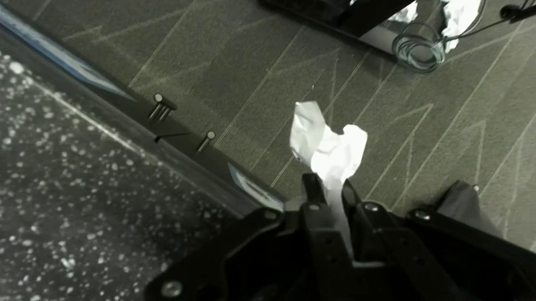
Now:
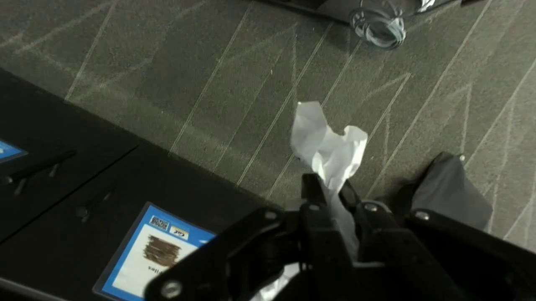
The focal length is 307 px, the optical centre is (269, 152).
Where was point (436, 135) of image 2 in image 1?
[453, 164]
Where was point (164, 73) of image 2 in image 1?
[219, 76]
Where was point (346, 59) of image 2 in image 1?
[378, 84]
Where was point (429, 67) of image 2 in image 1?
[449, 101]
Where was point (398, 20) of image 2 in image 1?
[440, 44]
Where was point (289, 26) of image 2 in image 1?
[332, 50]
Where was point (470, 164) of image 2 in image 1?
[483, 195]
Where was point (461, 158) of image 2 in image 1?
[476, 188]
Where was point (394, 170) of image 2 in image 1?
[414, 193]
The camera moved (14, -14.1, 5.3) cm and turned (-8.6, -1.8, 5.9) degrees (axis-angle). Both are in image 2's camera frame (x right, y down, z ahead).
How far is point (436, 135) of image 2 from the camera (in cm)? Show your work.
Same point in image 1: (453, 164)
Lens distortion: small
With the camera's turn undone = (453, 164) rotated by (8.6, 1.8, -5.9) degrees = (466, 97)
Parallax in y = 97 − 135 = -38 px
Pixels from centre = 97 − 152 = -55 px
Depth = (focal length × move down − pixels from centre × move ahead) / parallax = (307 × (-14.1) − (-55) × 5.3) / (-38) = (-4328.7 − (-291.5)) / (-38) = -4037.2 / (-38) = 106.2 cm
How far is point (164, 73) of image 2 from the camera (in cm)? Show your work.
Same point in image 1: (219, 76)
Lens distortion: small
With the camera's turn undone = (219, 76) rotated by (8.6, 1.8, -5.9) degrees = (216, 31)
Parallax in x = 216 − 164 = 52 px
Pixels from centre = 216 − 269 = -53 px
Depth = (focal length × move right − pixels from centre × move ahead) / parallax = (307 × 14 − (-53) × 5.3) / 52 = (4298 − (-280.9)) / 52 = 4578.9 / 52 = 88.1 cm
